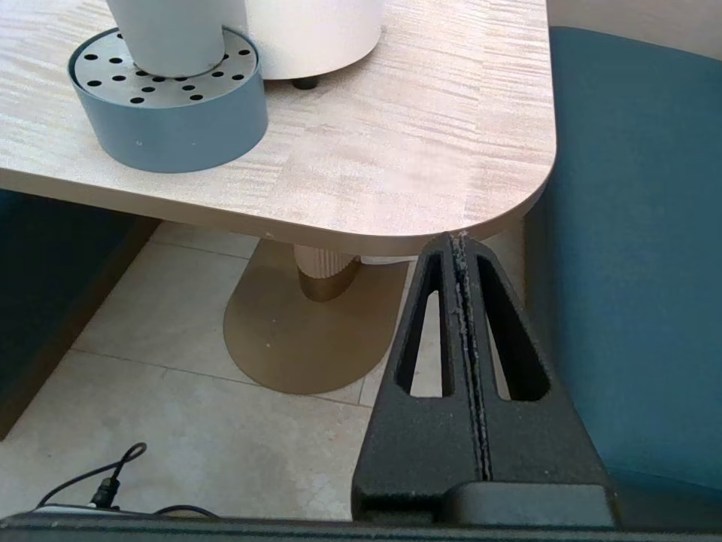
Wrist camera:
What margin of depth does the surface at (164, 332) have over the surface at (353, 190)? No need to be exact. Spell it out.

Seventy-six centimetres.

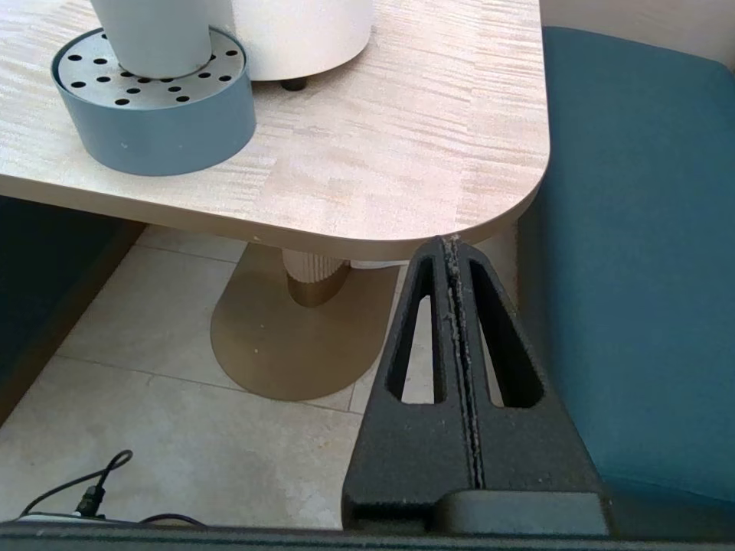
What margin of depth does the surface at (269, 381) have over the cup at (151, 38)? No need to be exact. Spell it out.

Seventy-two centimetres.

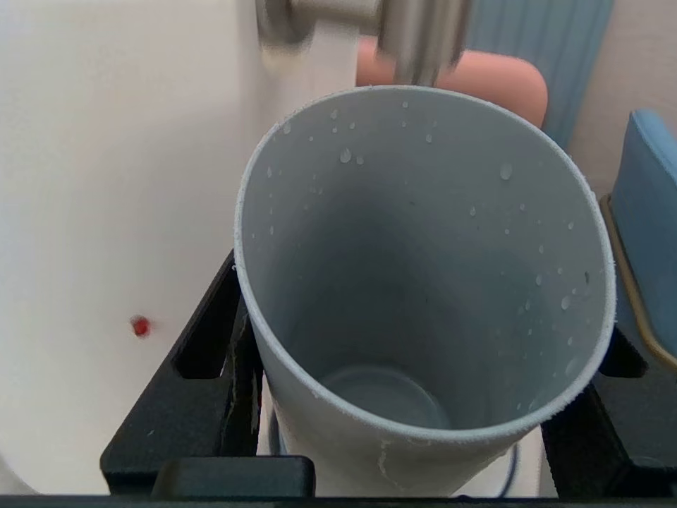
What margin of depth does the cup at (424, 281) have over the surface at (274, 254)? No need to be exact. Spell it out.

Three centimetres.

